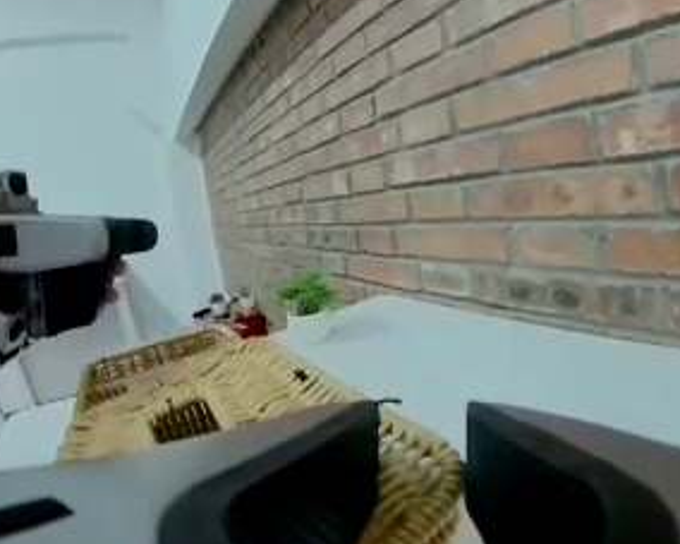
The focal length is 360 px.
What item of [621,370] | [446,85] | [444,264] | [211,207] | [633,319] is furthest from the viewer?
[211,207]

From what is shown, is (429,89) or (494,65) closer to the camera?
(494,65)

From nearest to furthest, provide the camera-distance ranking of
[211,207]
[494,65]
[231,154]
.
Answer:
[494,65] < [231,154] < [211,207]

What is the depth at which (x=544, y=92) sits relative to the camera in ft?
1.007

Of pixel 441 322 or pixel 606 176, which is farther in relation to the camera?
pixel 441 322

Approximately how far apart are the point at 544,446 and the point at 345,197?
2.202 feet

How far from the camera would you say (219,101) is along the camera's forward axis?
4.741ft

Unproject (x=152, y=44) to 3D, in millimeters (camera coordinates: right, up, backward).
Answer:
(-1169, 1280, -1847)

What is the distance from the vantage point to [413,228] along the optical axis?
1.821ft

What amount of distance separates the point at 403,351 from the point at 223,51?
99.5cm

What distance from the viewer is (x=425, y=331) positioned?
469 millimetres

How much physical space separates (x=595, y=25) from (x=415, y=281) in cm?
44.1

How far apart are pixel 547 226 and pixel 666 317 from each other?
0.157 metres

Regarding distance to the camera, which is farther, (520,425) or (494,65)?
(494,65)

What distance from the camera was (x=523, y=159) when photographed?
355 millimetres

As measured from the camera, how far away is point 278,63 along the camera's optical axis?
2.830 ft

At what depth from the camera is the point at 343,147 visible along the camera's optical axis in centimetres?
67.5

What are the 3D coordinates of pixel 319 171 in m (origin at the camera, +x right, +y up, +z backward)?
(-0.049, 0.219, -0.782)

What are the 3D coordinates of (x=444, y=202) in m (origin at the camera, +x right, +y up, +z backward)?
(0.143, 0.096, -0.481)

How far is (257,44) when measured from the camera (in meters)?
0.963

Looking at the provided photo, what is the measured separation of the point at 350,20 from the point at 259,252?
892 millimetres

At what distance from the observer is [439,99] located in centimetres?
44.0

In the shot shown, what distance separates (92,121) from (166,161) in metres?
0.485
